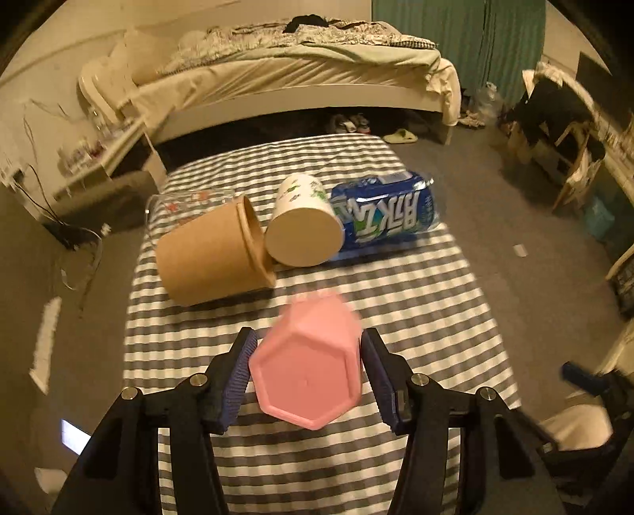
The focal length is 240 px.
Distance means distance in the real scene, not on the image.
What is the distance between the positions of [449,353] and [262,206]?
0.27m

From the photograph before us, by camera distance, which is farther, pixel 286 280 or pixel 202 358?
pixel 286 280

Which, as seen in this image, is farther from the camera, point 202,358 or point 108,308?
point 108,308

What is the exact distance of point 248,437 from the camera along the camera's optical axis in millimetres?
164

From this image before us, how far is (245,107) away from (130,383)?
1290 millimetres

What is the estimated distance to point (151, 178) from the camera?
0.58m

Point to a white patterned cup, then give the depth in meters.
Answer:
(303, 228), 0.208 meters

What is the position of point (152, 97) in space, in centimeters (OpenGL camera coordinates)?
(-82.7, 92.9, -85.1)

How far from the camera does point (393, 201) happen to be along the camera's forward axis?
205mm

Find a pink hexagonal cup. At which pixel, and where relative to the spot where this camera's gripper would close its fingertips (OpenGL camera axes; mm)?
(307,369), offset (0, -5, 37)

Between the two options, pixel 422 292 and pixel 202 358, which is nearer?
pixel 202 358

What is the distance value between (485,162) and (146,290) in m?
1.90

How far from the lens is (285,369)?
9.3 centimetres

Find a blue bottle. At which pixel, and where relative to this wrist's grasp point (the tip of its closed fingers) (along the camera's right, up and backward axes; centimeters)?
(390, 214), offset (7.6, 8.7, -7.9)

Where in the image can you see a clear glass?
(186, 202)

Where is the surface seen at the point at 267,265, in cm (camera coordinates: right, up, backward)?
(-4.0, 0.6, -24.2)

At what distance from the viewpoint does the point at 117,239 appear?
587 mm

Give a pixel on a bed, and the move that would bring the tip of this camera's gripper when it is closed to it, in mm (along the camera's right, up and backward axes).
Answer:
(297, 79), offset (-49, 998, -815)

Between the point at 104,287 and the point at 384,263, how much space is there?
2.261 feet

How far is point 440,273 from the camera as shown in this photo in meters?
0.23

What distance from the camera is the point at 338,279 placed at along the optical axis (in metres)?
0.24

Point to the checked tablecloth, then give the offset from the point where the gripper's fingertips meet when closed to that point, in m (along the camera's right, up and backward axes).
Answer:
(416, 317), offset (0.103, -0.008, -0.080)

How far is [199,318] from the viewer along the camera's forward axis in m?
0.22
